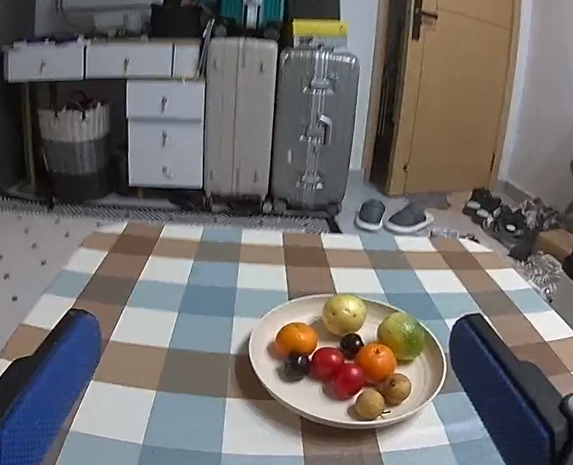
Between the surface at (24, 419) and the surface at (71, 160), the one that comes first in depth is the surface at (24, 419).
Ranking the surface at (401, 151) and the surface at (145, 291) by depth, the farther comes out as the surface at (401, 151).
Measured from the camera, the surface at (356, 190) is 2.31 meters away.
The 3D distance between the surface at (71, 160) and the surface at (401, 151) comes to 1.69 meters.
